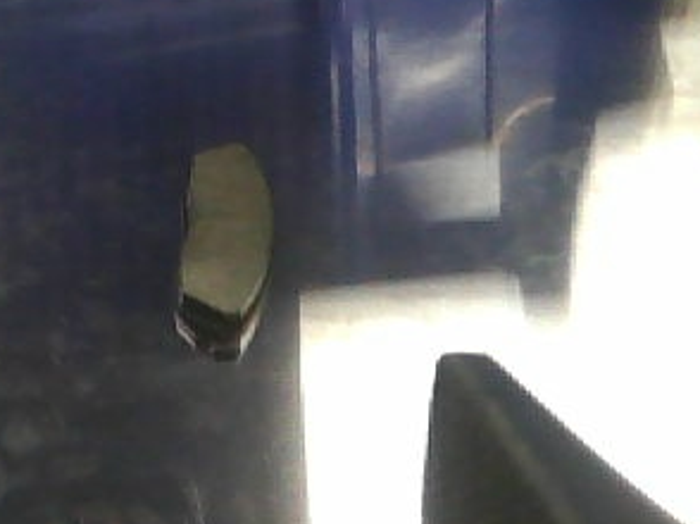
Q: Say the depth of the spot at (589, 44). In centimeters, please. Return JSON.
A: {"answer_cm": 60.6}
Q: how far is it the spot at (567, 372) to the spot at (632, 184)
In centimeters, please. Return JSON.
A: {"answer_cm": 12.3}
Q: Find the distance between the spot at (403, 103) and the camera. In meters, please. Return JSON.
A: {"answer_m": 0.548}
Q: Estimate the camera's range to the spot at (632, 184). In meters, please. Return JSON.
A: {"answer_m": 0.518}
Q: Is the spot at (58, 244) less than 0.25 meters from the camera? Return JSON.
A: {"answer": false}
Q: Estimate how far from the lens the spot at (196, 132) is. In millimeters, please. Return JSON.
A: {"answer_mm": 512}
